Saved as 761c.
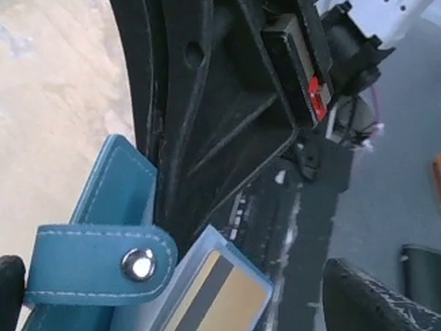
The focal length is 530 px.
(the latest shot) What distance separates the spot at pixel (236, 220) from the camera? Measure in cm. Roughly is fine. around 57 centimeters
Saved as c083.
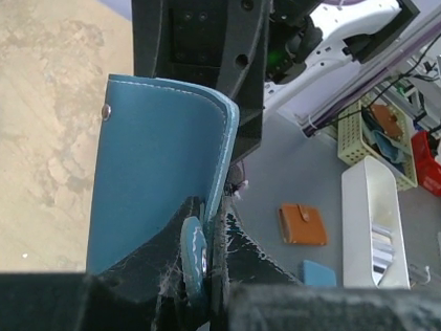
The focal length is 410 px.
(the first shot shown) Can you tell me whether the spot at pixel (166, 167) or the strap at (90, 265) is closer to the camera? the strap at (90, 265)
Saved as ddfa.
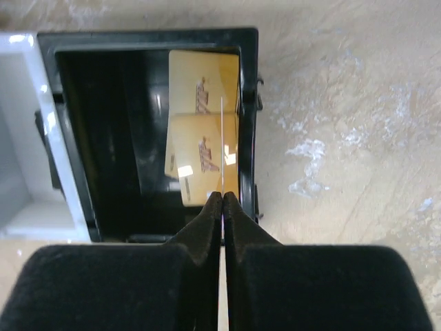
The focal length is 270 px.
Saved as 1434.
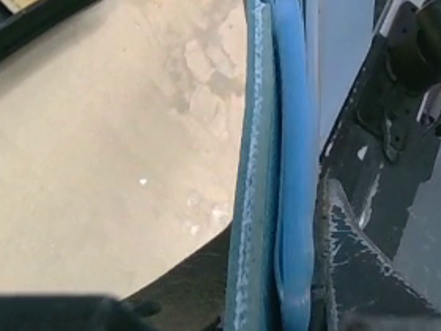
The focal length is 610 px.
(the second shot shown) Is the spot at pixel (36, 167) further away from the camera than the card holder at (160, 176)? yep
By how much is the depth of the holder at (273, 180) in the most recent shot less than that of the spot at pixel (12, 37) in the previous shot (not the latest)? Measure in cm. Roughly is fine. 6 centimeters
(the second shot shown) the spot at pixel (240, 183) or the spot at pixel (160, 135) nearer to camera the spot at pixel (160, 135)
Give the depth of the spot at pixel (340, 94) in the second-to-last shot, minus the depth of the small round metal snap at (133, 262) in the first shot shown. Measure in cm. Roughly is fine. 8 centimeters
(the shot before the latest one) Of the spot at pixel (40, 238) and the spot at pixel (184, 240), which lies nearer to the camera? the spot at pixel (184, 240)
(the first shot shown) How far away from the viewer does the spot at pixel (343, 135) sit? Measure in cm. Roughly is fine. around 67 centimeters
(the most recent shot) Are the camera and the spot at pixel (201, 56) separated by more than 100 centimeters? nope
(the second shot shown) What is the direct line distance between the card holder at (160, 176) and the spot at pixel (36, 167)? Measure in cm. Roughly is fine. around 49 centimeters
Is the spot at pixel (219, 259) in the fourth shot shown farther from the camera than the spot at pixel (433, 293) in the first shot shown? nope
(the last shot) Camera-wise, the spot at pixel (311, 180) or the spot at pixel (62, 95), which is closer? the spot at pixel (311, 180)
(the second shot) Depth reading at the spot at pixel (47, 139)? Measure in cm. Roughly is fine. around 62 centimeters
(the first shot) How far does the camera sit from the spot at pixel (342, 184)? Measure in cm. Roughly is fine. around 64 centimeters
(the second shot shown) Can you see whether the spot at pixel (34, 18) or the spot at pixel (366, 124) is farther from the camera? the spot at pixel (366, 124)
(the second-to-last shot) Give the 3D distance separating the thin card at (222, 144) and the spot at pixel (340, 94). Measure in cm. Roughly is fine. around 10 centimeters
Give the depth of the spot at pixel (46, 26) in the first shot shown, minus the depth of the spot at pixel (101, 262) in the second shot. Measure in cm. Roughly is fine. 42 centimeters
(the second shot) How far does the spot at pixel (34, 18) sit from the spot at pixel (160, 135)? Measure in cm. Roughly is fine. around 68 centimeters
